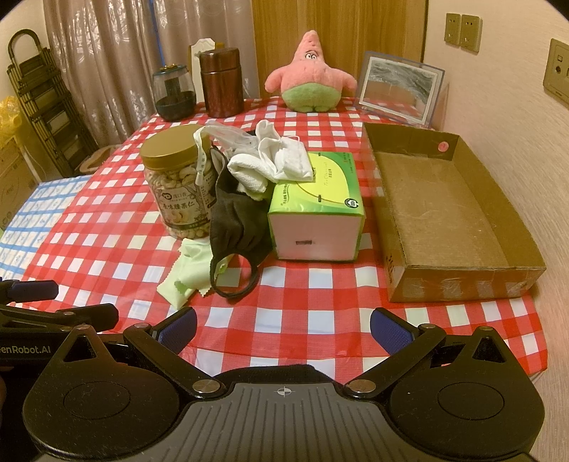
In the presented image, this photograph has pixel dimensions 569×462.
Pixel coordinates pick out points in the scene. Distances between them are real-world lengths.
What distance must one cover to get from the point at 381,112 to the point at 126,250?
651 millimetres

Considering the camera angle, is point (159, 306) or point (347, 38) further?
point (347, 38)

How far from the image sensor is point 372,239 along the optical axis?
33.1cm

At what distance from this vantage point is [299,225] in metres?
0.27

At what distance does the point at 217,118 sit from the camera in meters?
0.65

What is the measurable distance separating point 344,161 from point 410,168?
0.20 meters

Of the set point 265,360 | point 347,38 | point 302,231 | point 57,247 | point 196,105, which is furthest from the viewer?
point 196,105

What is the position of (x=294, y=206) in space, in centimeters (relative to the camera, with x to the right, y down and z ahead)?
(1.1, -3.9, 26.1)

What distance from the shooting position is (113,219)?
39.8 centimetres

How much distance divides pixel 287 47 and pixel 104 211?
2.117 ft

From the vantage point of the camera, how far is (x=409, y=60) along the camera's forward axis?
478mm

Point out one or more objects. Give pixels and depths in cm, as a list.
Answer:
- red-checked tablecloth (312, 284): 29.7 cm
- wooden door (337, 36): 56.6 cm
- pink starfish plush toy (311, 76): 54.9 cm

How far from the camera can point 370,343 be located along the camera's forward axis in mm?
242

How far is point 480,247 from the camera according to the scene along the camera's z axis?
31.1 cm

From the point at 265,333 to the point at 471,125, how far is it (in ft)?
1.81

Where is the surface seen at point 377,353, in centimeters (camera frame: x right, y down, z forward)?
(9.2, 10.4, 23.5)

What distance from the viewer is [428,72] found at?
1.517ft

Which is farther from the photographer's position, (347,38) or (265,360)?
(347,38)
